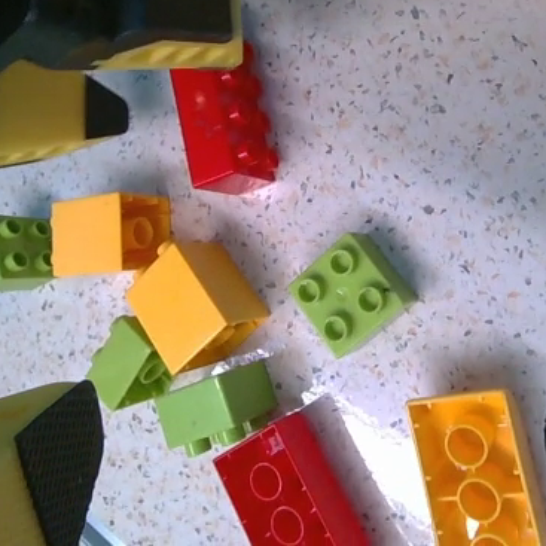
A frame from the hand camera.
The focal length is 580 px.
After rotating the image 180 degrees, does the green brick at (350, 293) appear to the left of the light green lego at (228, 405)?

yes

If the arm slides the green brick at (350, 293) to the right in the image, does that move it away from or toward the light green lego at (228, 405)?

away from

